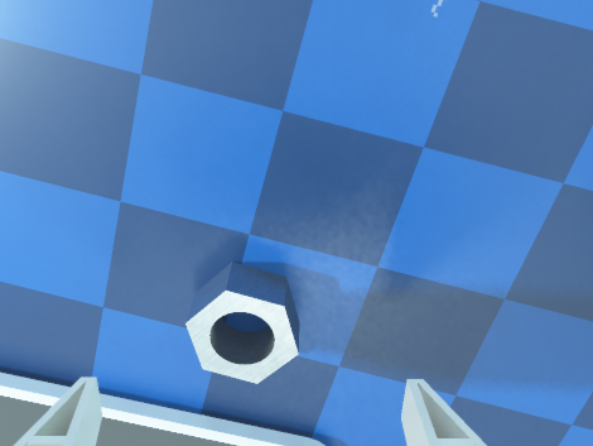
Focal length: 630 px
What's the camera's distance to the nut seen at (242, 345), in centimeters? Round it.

about 17cm

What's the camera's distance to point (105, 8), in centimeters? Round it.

about 14cm

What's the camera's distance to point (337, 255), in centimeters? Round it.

about 16cm

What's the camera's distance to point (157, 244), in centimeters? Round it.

about 16cm

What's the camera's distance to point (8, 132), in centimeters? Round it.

about 15cm

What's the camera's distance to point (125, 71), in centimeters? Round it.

about 14cm

